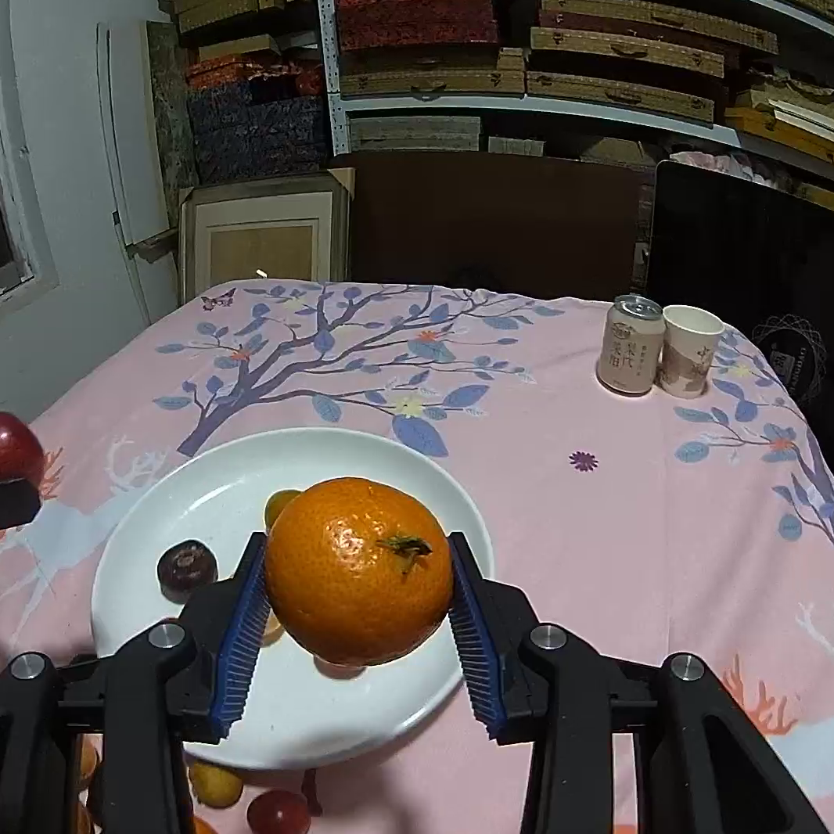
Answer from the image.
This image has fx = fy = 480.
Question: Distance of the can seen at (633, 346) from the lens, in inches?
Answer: 16.5 inches

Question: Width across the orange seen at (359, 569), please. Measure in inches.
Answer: 1.7 inches

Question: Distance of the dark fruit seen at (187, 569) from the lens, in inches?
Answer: 11.4 inches

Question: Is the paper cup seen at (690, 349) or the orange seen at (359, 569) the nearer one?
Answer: the orange

